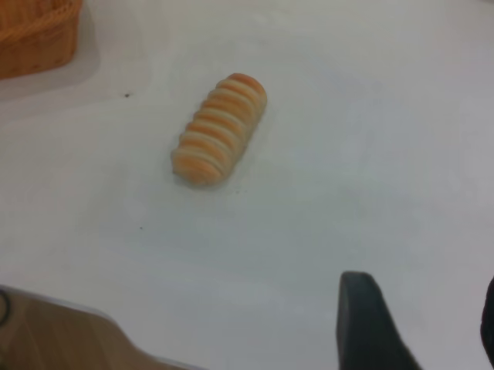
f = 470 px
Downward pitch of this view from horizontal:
58 degrees
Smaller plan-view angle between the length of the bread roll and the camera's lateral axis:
65 degrees
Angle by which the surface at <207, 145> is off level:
7 degrees
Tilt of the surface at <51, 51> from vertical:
17 degrees
